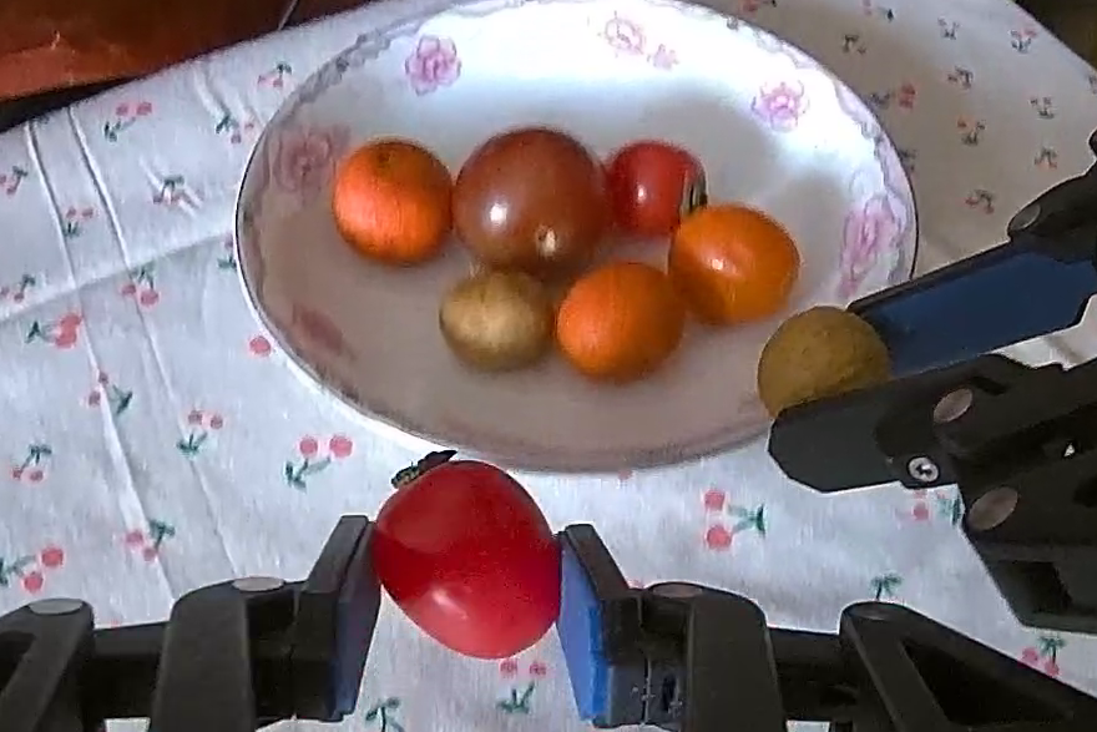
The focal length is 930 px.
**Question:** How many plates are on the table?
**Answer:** There is one plate on the table.

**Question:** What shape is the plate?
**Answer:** The plate looks oval from this angle.

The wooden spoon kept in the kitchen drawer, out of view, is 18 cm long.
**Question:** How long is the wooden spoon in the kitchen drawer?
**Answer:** The wooden spoon is 18 cm long.

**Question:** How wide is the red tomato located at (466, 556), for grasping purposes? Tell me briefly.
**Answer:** Just about 34 millimetres.

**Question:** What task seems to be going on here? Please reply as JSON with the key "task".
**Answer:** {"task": "moving fruit or vegetables to or from a plate with grippers"}

